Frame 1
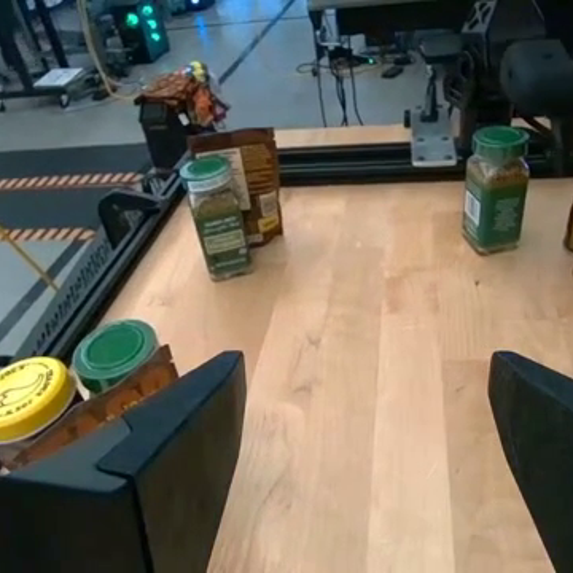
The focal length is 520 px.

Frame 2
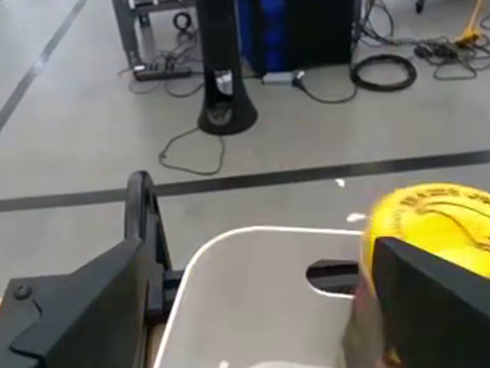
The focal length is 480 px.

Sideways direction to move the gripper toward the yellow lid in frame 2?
Right.
